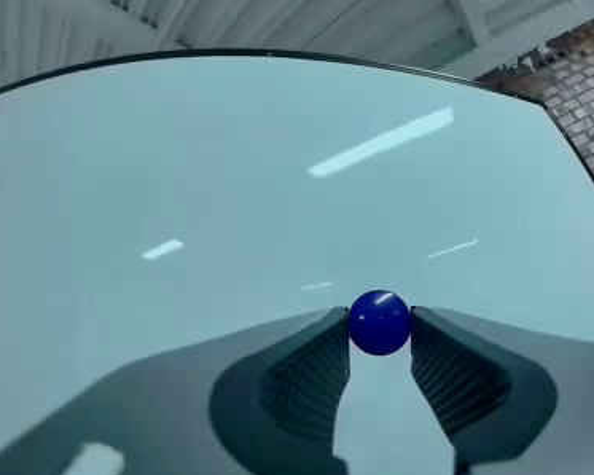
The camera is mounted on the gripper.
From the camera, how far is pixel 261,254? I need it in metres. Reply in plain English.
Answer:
I'd say 0.214 meters.
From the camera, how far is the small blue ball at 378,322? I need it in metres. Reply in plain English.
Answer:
I'd say 0.112 meters.
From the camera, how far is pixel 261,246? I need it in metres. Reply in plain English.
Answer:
I'd say 0.217 meters.
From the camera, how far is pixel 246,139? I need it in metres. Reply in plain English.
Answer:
I'd say 0.263 meters.
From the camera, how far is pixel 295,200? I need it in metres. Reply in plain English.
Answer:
I'd say 0.231 meters.
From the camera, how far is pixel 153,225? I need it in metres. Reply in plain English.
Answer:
I'd say 0.229 meters.
